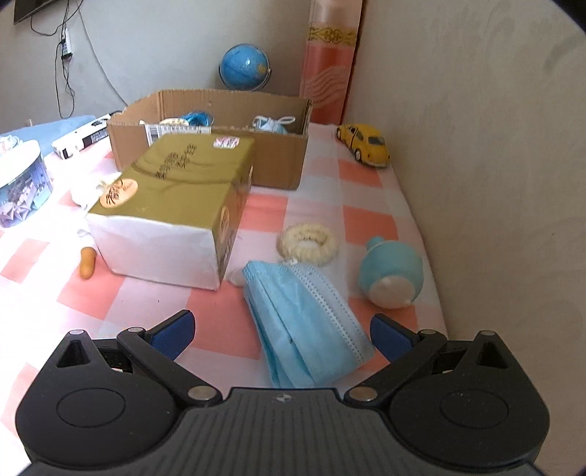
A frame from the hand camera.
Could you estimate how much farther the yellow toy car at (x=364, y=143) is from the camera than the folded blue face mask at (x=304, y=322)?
approximately 0.199 m
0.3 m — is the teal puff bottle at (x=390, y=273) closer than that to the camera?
yep
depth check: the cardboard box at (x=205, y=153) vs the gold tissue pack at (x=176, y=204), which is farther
the cardboard box
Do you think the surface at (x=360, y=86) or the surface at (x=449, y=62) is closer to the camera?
the surface at (x=449, y=62)
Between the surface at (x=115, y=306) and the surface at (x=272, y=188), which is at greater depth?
the surface at (x=272, y=188)
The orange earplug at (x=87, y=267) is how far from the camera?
approximately 0.174 m
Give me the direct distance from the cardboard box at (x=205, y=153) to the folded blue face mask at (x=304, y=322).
approximately 0.150 m
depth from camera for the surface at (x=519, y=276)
approximately 0.123 m
